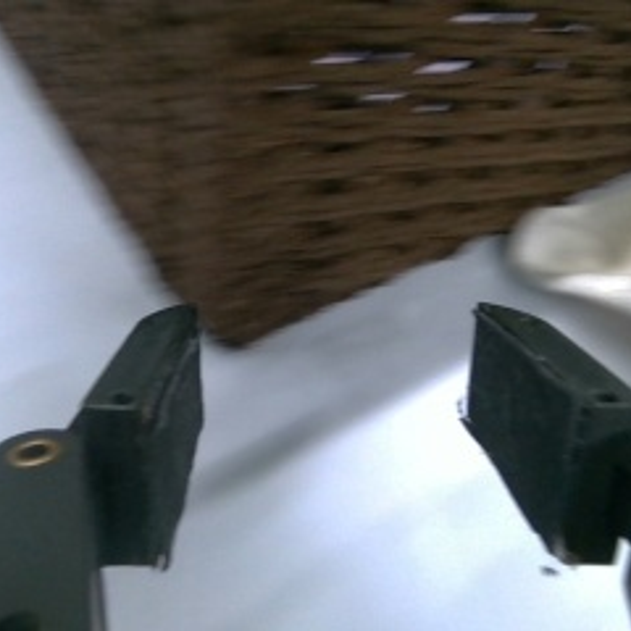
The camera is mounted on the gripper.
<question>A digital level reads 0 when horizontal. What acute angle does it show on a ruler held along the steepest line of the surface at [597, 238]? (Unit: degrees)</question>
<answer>9 deg</answer>
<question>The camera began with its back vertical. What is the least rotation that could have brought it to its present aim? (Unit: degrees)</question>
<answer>51 deg</answer>
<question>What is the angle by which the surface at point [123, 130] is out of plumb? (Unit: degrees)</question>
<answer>4 deg</answer>
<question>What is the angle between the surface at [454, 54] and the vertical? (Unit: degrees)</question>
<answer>0 deg</answer>
